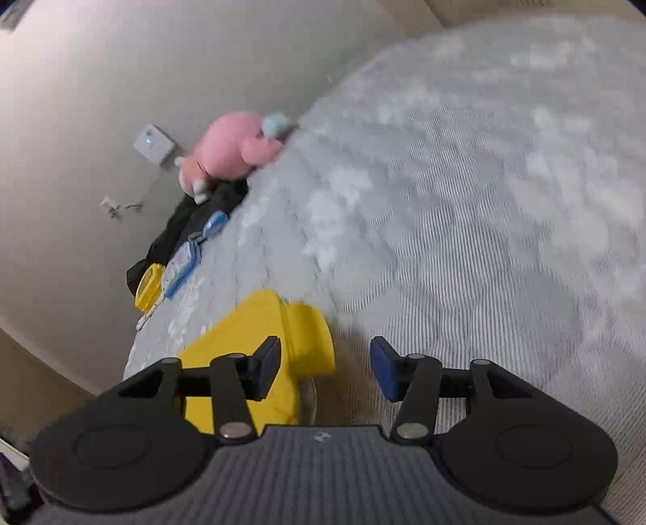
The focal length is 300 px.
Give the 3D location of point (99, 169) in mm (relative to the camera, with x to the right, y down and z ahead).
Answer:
(-1037, -479, 1052)

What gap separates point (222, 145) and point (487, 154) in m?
0.854

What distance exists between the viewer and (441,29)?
94.5cm

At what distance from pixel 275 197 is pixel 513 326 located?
1.728 ft

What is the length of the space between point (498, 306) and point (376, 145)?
33.7 cm

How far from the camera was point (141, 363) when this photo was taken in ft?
2.003

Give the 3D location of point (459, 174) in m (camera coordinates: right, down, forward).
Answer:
(0.131, -0.093, 0.255)

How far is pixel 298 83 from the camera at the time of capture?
1069 millimetres

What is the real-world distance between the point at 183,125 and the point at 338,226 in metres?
1.100

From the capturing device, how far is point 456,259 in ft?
0.672

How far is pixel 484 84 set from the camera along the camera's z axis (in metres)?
0.313

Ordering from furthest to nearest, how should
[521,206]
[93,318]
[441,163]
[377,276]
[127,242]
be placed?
1. [93,318]
2. [127,242]
3. [441,163]
4. [377,276]
5. [521,206]

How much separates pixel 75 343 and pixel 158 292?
1.393 meters

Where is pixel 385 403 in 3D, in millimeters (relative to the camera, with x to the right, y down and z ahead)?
(40, 84, 177)

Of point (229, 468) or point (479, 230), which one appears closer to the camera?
point (229, 468)

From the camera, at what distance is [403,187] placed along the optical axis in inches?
12.13

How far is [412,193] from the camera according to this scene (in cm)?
29.0

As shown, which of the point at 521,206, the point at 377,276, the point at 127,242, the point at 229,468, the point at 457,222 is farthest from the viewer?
the point at 127,242

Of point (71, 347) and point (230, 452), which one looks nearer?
point (230, 452)

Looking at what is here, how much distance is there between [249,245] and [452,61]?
0.531 m

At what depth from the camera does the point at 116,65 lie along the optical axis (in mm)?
825

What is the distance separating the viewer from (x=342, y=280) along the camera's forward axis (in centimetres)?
28.6

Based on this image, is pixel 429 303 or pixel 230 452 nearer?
pixel 230 452
